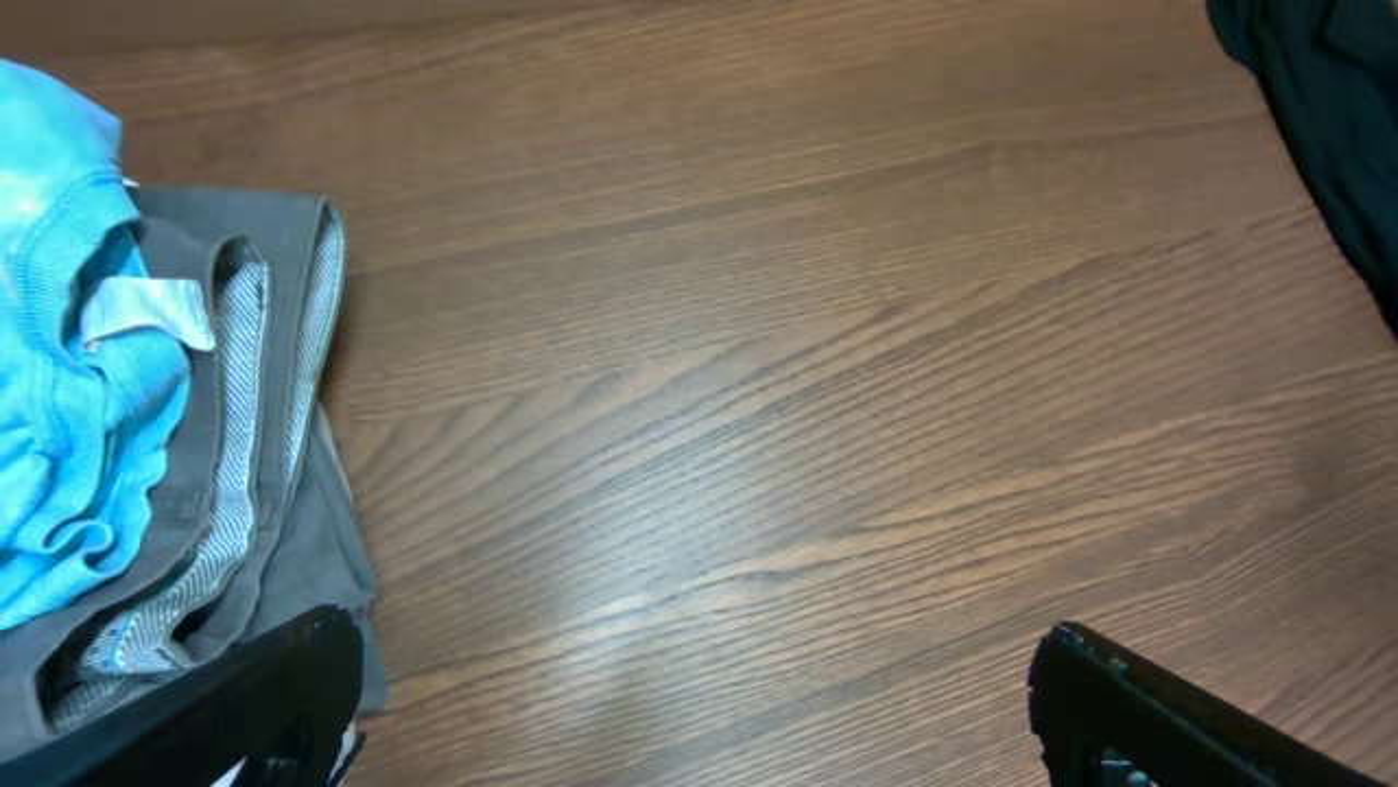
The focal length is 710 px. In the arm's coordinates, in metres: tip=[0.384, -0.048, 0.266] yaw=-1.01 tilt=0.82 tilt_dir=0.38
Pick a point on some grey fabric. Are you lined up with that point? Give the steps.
Grey fabric: pixel (178, 254)
Where the gripper would land if lowered straight down: (595, 648)
Error right in the picture ≈ -0.165 m
Error up in the picture ≈ 0.134 m
Picture right, in the arm's axes = (cos(yaw), sin(yaw)) = (cos(-1.01), sin(-1.01)) = (0.532, -0.847)
Picture up, in the arm's axes = (-sin(yaw), cos(yaw)) = (0.847, 0.532)
Move = error right × picture right + error up × picture up = -0.165 × (0.532, -0.847) + 0.134 × (0.847, 0.532) = (0.026, 0.211) m
Goal = tip + move = (0.384, -0.048) + (0.026, 0.211) = (0.410, 0.163) m
Distance to move = √(0.026² + 0.211²) = 0.213 m
Lined up (within 0.02 m)? 0.213 ≥ 0.02, so no
